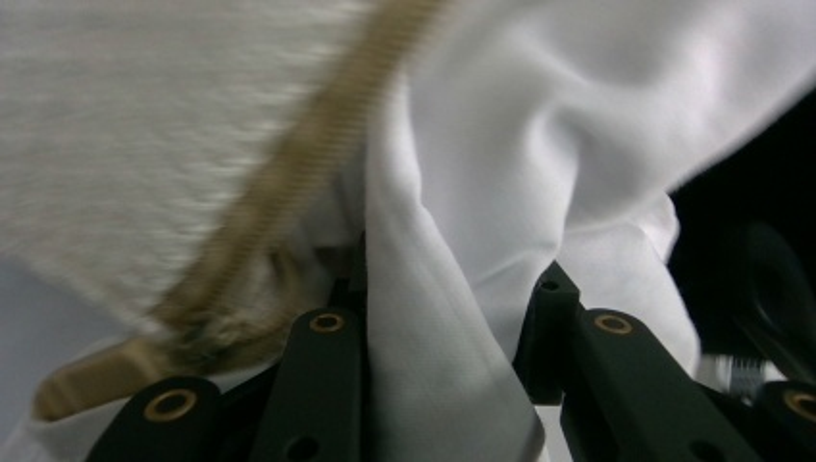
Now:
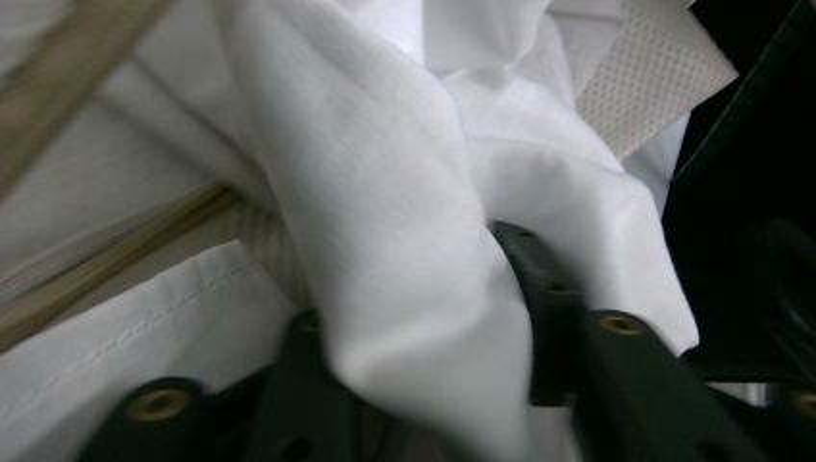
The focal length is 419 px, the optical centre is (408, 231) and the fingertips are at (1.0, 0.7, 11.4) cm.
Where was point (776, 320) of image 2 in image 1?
[746, 318]
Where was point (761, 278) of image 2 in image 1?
[736, 278]
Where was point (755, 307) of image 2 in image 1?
[729, 304]
